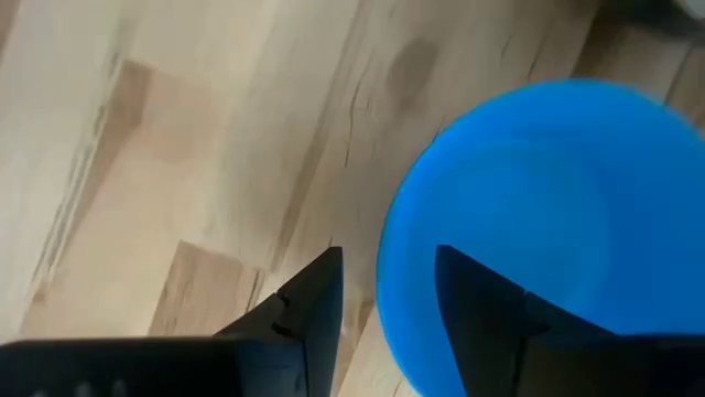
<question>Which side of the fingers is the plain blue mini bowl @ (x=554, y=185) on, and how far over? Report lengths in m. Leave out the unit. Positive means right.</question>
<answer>0.070</answer>
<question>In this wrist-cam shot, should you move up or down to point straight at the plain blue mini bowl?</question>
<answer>up</answer>
